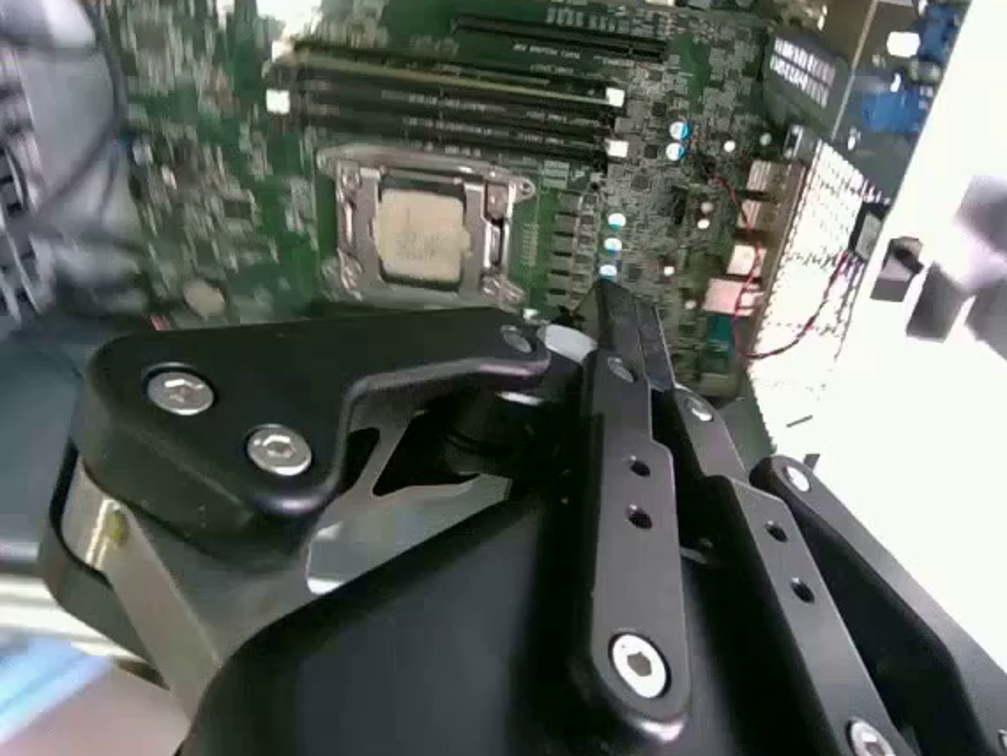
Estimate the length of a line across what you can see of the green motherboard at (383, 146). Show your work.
Physical size ≈ 18.4 cm
Edge pixels: (130, 131), (748, 168)
Apparent size = √((748 - 130)² + (168 - 131)²) = 619 px
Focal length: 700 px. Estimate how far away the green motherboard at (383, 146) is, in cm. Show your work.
Depth = focal length · physical size / apparent size = 700 · 18.4 / 619 = 20.8 cm
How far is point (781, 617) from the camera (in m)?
0.076
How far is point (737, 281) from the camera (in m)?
0.235
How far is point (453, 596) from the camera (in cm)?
6.9
